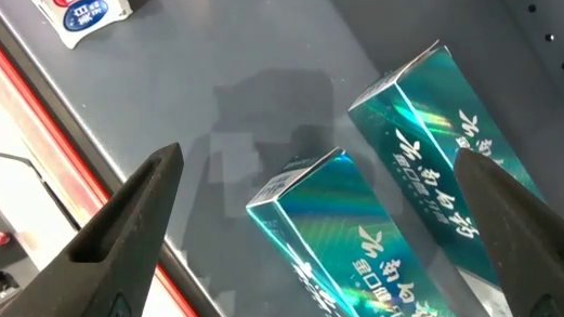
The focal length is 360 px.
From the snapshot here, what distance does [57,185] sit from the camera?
19.0cm

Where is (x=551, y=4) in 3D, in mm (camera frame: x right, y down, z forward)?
(188, -107, 240)

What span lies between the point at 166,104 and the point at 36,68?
0.060 m

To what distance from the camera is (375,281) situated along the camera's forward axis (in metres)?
0.152

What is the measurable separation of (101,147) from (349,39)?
155mm

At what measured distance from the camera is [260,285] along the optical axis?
0.634 ft

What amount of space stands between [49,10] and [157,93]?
0.061 m

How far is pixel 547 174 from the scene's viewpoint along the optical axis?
252 millimetres

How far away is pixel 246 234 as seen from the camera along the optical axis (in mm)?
195

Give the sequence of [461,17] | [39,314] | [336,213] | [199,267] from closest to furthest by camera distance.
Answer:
[39,314], [336,213], [199,267], [461,17]

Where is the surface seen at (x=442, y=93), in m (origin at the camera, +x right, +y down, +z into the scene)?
(0.080, -0.032, 0.174)

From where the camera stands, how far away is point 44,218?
0.762 meters

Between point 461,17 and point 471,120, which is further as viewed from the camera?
point 461,17

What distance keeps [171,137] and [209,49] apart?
56 mm

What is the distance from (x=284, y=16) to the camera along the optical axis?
21.5 centimetres

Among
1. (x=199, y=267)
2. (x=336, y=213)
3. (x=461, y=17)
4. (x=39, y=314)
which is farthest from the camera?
(x=461, y=17)

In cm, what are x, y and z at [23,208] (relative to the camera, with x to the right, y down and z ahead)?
(-54.2, 10.5, 75.3)

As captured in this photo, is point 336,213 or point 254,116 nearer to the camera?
point 336,213

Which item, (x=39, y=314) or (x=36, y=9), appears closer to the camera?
(x=39, y=314)

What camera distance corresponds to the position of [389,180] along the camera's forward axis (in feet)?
0.710

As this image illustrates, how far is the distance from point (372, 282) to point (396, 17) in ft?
0.568

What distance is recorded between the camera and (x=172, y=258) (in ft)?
0.602

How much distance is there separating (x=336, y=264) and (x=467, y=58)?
18.6 cm
